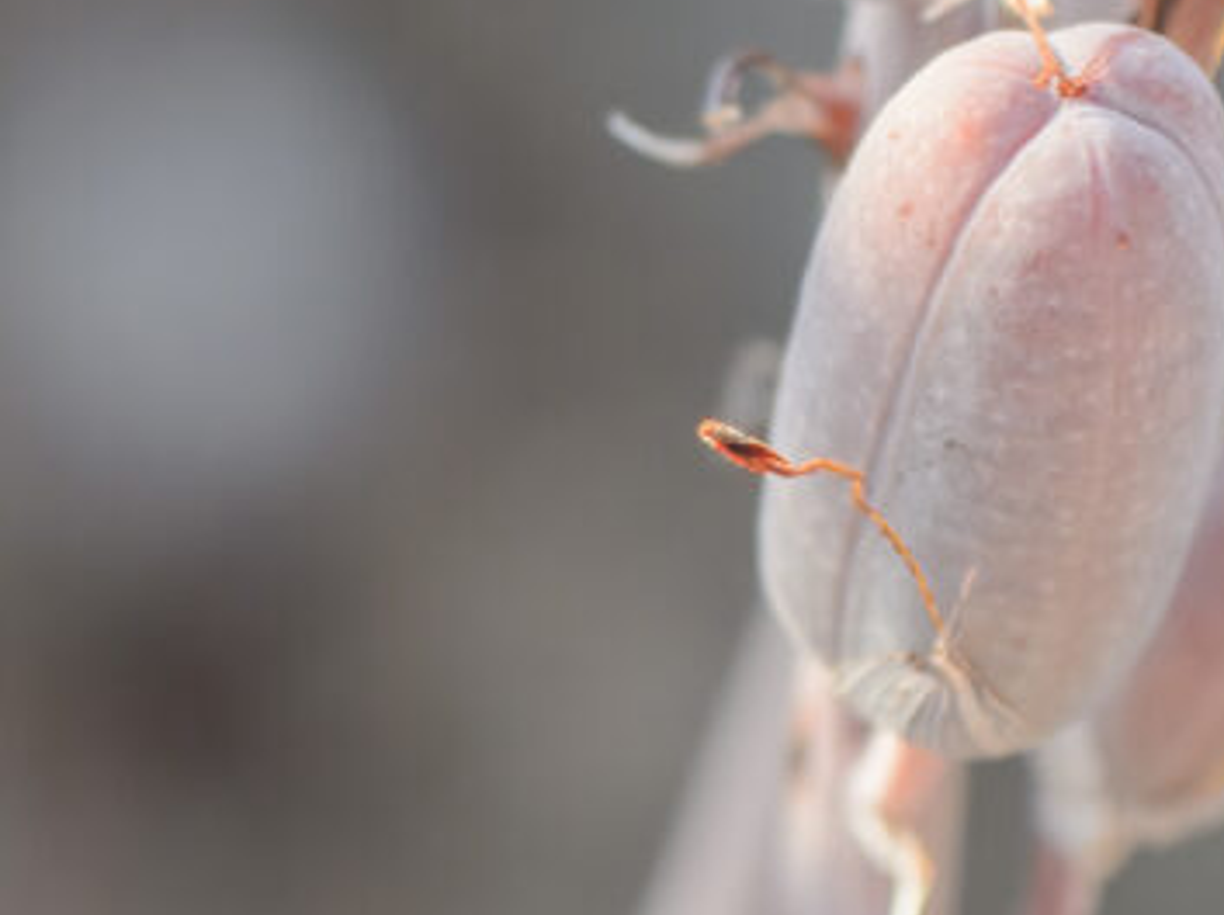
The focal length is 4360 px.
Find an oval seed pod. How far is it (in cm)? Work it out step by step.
Location: (1010, 386)
Edges: (920, 739), (1100, 25)
Size in the image = √((1100 − 920)² + (739 − 25)²) = 736 px
True size ≈ 1.4 cm
Distance from the camera = focal length × true size / size in the image = 4360 × 1.4 / 736 = 8.3 cm
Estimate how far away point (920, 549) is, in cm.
8.5
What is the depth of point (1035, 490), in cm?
8.4
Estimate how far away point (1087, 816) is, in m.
0.099
